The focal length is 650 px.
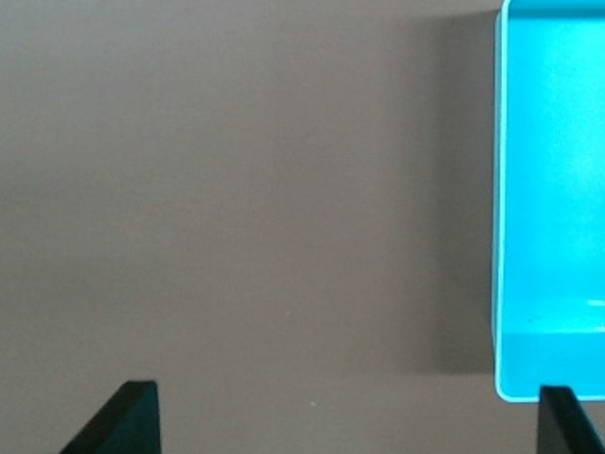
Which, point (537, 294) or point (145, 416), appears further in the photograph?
point (537, 294)

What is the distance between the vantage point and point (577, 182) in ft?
1.796

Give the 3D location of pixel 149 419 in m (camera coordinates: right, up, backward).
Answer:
(-0.034, -0.043, -0.157)

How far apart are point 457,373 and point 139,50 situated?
0.416 m

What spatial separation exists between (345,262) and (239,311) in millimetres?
113

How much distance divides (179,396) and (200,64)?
12.71 inches

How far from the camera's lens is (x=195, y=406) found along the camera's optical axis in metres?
0.671

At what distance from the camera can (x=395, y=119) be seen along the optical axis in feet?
1.833

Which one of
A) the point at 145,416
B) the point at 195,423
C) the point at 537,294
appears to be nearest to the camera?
the point at 145,416

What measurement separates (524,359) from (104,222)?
0.401 m

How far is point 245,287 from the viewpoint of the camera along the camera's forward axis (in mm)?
627

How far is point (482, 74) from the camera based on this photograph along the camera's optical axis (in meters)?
0.535

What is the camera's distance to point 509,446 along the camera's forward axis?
633mm

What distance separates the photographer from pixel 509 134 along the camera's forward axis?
54.6cm

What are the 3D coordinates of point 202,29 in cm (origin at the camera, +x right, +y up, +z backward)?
(-8.6, 17.2, -56.3)

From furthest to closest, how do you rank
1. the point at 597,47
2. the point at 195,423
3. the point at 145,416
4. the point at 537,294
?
the point at 195,423 > the point at 537,294 > the point at 597,47 > the point at 145,416

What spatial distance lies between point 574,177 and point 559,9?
0.487 ft

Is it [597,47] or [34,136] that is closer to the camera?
[597,47]

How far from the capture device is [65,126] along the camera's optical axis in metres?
0.608

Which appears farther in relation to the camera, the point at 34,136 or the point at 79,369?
the point at 79,369

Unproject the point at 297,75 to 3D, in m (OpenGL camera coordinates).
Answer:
(-0.004, 0.132, -0.562)

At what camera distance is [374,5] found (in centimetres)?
53.4

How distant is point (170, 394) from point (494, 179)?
37.6cm
